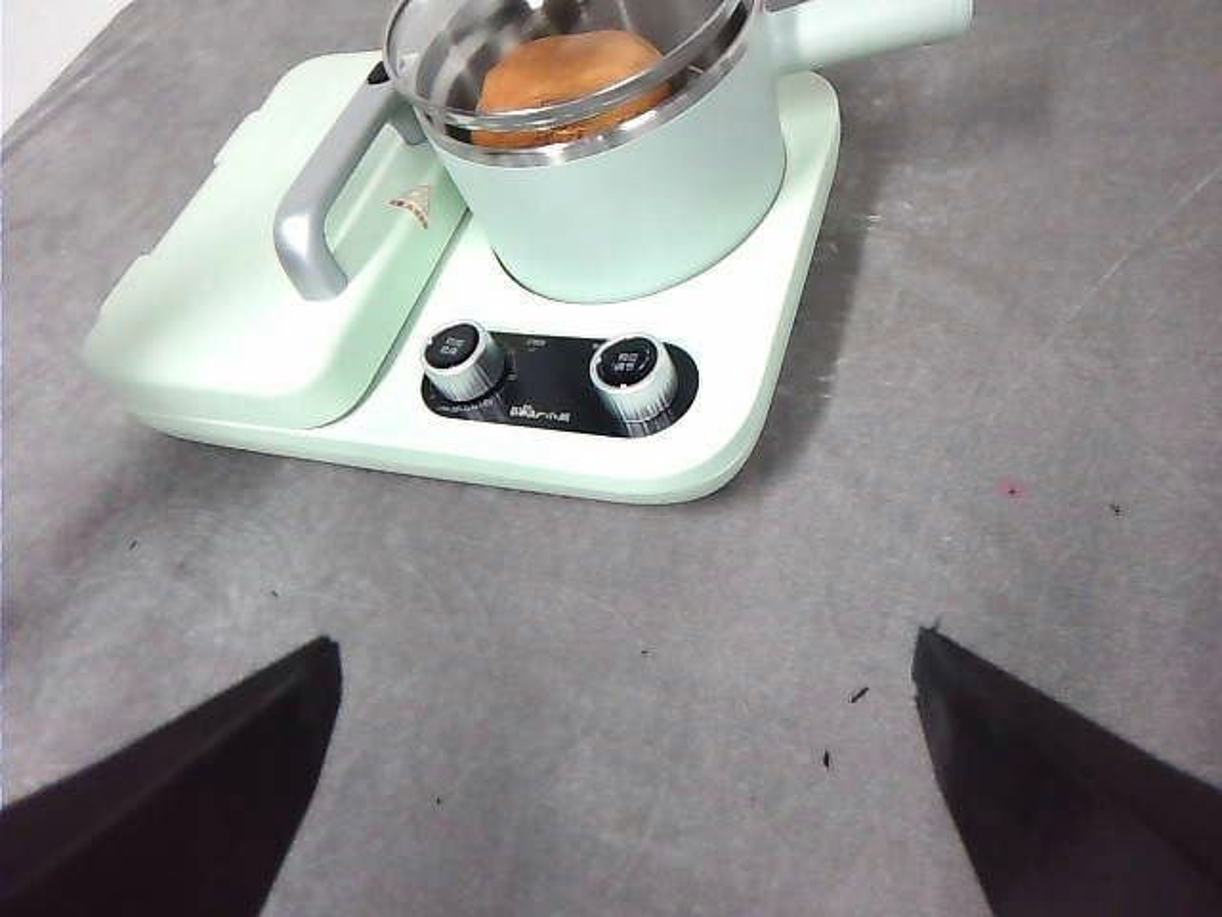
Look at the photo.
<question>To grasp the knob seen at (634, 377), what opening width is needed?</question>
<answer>about 3.2 cm</answer>
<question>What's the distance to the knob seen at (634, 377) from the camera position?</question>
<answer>about 34.7 cm</answer>
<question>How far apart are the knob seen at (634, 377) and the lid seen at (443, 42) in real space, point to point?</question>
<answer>about 17.6 cm</answer>
